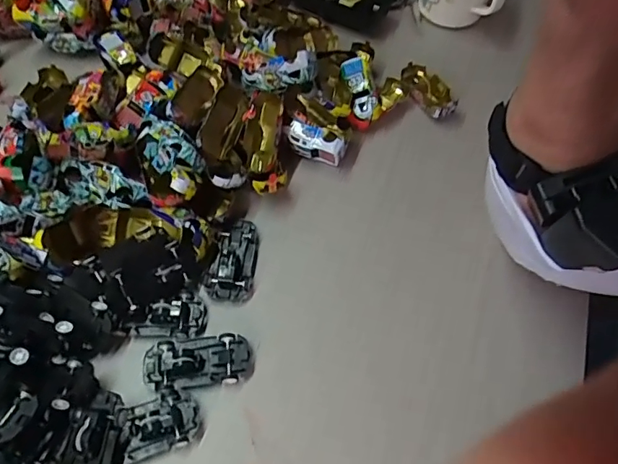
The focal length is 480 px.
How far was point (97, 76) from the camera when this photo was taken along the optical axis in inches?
13.77

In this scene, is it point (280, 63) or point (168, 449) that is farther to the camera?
point (280, 63)

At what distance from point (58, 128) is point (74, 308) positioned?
12.2 centimetres

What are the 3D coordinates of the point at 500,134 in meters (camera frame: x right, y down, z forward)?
(0.094, -0.048, 0.238)

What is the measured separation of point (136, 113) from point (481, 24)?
362 mm

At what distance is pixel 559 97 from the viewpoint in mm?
178

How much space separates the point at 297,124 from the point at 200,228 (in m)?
0.118

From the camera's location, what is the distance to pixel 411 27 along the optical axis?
1.690ft

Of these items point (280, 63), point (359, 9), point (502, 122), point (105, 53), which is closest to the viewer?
point (502, 122)

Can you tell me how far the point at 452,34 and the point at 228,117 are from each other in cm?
27.9

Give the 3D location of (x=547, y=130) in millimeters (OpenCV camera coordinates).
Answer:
(97, -41, 197)

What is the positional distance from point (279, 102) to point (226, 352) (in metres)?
0.194

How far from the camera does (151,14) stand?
0.461 meters

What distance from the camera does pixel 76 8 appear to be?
1.385ft

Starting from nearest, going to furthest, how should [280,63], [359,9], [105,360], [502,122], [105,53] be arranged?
[502,122]
[105,360]
[280,63]
[105,53]
[359,9]

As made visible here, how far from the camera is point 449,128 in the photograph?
425mm

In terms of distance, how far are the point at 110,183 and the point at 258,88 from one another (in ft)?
0.467

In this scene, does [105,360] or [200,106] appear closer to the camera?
[105,360]

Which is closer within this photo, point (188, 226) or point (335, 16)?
point (188, 226)

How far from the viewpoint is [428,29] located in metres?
0.514

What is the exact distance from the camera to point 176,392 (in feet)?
0.955

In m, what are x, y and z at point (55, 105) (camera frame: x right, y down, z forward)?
(-0.178, -0.088, 0.340)

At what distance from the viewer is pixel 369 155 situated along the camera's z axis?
1.335ft
